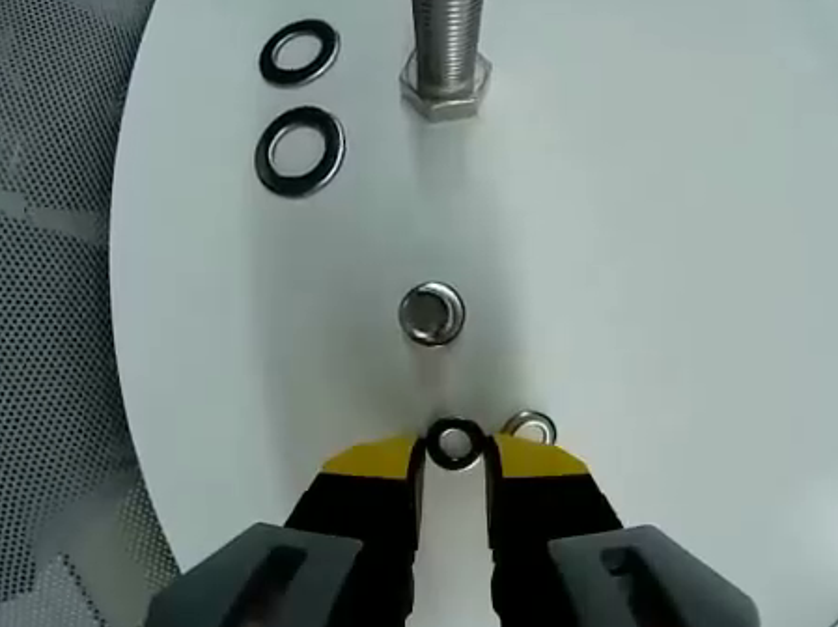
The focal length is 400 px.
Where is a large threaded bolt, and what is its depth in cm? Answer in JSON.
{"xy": [446, 21], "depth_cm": 8.8}
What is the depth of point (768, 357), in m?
0.121
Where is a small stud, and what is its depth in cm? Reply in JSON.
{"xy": [430, 314], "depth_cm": 12.3}
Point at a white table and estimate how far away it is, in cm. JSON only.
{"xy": [712, 195], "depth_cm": 13.0}
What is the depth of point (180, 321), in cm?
12.8
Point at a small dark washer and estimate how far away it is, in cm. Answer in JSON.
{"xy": [454, 445], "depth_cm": 12.0}
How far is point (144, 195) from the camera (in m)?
0.135
